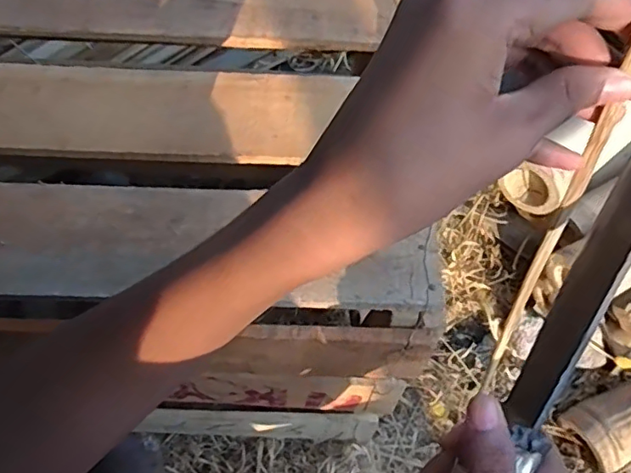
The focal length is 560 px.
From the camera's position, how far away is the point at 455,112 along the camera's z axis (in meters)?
0.184

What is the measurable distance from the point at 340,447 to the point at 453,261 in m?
0.290

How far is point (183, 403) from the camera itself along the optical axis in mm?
542

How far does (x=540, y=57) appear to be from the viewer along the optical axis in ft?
0.732

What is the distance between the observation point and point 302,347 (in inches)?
14.93

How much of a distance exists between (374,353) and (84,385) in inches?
7.95

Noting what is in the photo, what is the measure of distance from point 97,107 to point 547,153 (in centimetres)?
34.6

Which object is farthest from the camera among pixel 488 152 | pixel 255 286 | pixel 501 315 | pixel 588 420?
pixel 501 315

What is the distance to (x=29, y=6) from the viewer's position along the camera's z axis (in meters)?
0.490

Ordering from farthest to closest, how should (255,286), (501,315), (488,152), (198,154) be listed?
(501,315)
(198,154)
(255,286)
(488,152)

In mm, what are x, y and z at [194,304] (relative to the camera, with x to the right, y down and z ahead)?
(-47, 26, 219)

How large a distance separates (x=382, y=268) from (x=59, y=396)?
209mm

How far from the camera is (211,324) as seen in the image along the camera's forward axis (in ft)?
0.739

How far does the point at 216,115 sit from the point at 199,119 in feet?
0.045

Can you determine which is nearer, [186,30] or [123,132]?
[123,132]

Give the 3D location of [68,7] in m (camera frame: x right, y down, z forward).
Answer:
(-0.216, -0.201, 0.498)

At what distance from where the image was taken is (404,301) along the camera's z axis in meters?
0.361

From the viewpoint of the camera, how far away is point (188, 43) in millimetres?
491

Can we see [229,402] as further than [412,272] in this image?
Yes

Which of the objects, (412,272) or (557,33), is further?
(412,272)

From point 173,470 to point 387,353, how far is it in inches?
15.13

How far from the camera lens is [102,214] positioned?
386 millimetres

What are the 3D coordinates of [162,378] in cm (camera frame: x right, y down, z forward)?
(-6.6, 6.2, 24.5)
